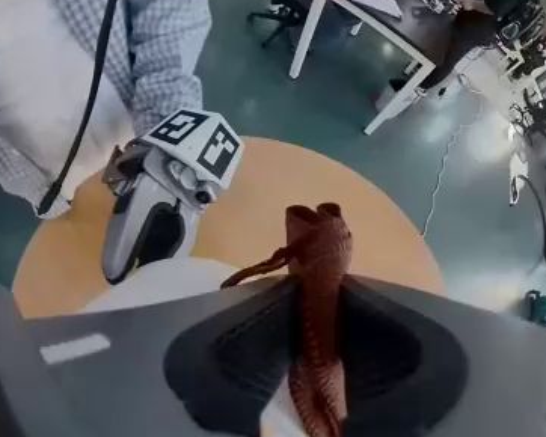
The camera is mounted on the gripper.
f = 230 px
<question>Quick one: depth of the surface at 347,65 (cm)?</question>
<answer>160.6</answer>
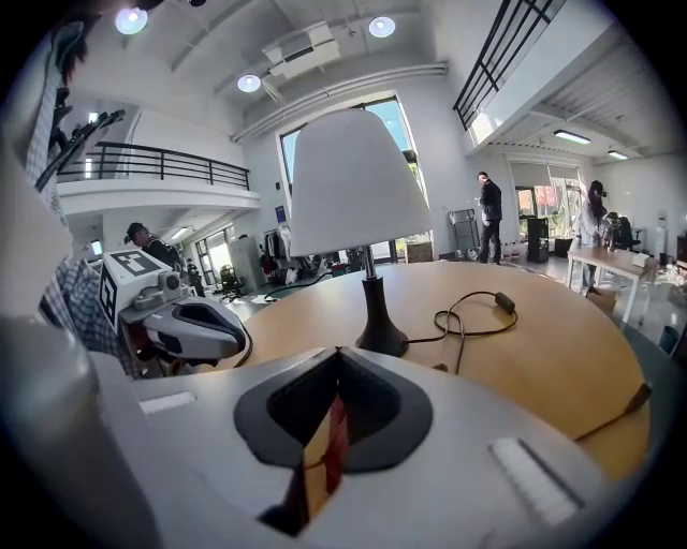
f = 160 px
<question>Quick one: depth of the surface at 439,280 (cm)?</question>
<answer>49.4</answer>
